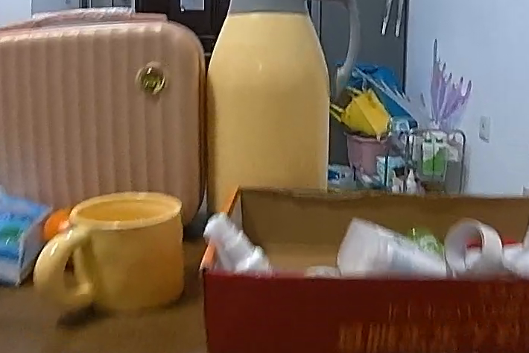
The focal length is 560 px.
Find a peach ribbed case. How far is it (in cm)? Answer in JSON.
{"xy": [71, 107], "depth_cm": 54.7}
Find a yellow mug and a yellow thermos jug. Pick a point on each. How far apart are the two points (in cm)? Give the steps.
Yellow mug: pixel (120, 263), depth: about 42.7 cm
Yellow thermos jug: pixel (269, 84), depth: about 55.9 cm
Offset across the image: about 21.1 cm
Depth offset = 55.9 - 42.7 = 13.2 cm
Straight-line distance = sqrt(offset across the image^2 + depth offset^2) = sqrt(21.1^2 + 13.2^2) = 24.9 cm
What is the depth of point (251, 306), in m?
0.353
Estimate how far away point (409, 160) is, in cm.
214.2
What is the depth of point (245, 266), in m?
0.385
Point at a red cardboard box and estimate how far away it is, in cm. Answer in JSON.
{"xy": [418, 327], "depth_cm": 35.3}
